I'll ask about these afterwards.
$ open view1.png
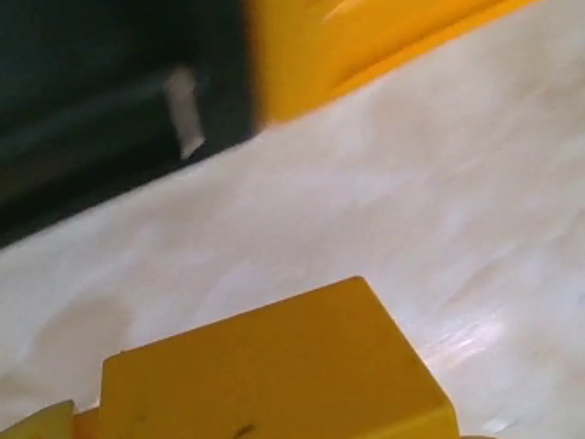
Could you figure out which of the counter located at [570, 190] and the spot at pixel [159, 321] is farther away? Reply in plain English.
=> Of the counter located at [570, 190] and the spot at pixel [159, 321], the one with the larger depth is the counter located at [570, 190].
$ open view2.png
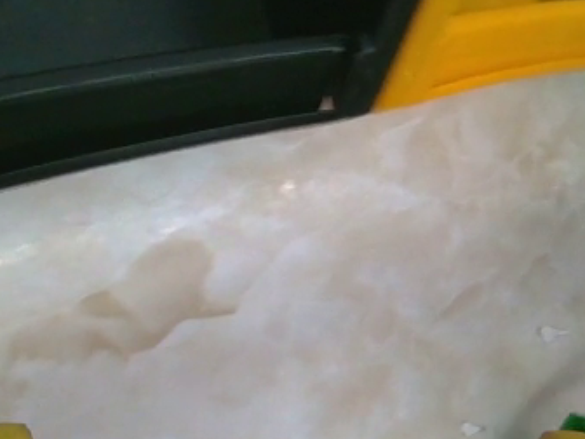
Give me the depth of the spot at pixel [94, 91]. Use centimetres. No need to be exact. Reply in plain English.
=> The photo places the spot at pixel [94, 91] at a depth of 14 centimeters.
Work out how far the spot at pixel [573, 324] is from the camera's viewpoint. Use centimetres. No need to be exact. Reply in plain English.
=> Seen from the camera, the spot at pixel [573, 324] lies at a depth of 28 centimeters.
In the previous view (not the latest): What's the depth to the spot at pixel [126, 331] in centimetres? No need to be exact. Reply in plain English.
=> The spot at pixel [126, 331] is at a depth of 18 centimeters.
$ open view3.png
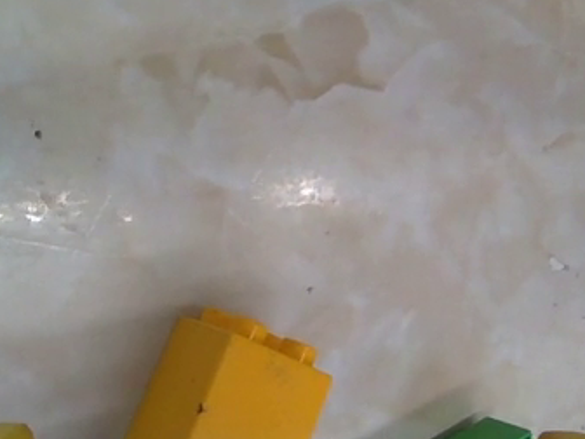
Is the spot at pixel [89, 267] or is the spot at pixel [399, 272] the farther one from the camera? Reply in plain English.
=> Seen from the camera, of the spot at pixel [89, 267] and the spot at pixel [399, 272] the further one is the spot at pixel [399, 272].
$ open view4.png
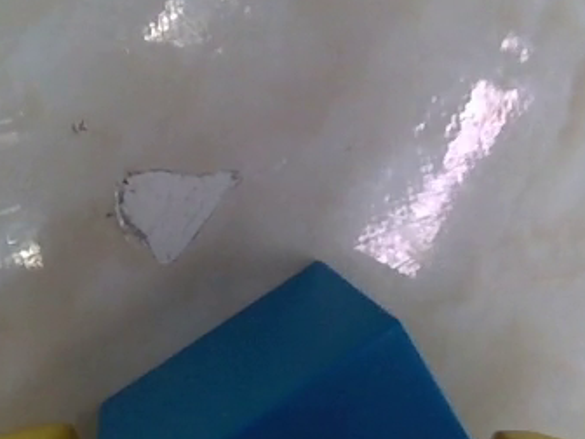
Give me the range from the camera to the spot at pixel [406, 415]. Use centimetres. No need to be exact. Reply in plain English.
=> The camera sees the spot at pixel [406, 415] at a depth of 8 centimeters.
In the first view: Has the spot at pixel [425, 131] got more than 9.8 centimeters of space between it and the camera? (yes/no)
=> Yes.
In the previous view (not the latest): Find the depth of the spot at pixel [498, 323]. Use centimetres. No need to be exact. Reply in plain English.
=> Looking through the camera, the spot at pixel [498, 323] is about 25 centimeters away.
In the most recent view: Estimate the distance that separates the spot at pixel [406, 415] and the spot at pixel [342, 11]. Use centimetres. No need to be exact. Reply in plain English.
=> The Euclidean distance from the spot at pixel [406, 415] to the spot at pixel [342, 11] measures 6 centimeters.
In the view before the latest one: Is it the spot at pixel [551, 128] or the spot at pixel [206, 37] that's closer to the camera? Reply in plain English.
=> The spot at pixel [551, 128] and the spot at pixel [206, 37] differ in depth, and the closer of them is the spot at pixel [206, 37].
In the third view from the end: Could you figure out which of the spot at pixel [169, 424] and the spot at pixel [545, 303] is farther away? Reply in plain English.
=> Seen from the camera, of the spot at pixel [169, 424] and the spot at pixel [545, 303] the further one is the spot at pixel [545, 303].
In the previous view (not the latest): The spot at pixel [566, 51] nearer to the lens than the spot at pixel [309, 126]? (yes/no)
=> No.
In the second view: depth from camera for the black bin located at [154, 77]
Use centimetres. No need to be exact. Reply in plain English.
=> From the lens, the black bin located at [154, 77] is about 15 centimeters away.
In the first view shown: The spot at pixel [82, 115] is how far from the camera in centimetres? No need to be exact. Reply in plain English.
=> Relative to the camera, the spot at pixel [82, 115] sits at a depth of 12 centimeters.
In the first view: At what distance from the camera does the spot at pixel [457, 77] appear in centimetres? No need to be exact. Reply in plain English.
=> The distance between the lens and the spot at pixel [457, 77] is 19 centimeters.
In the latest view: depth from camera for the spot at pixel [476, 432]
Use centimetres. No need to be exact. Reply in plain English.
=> The estimated depth of the spot at pixel [476, 432] from the camera is 11 centimeters.
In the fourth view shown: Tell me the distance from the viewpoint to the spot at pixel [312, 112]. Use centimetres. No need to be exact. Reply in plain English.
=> Looking through the camera, the spot at pixel [312, 112] is about 10 centimeters away.
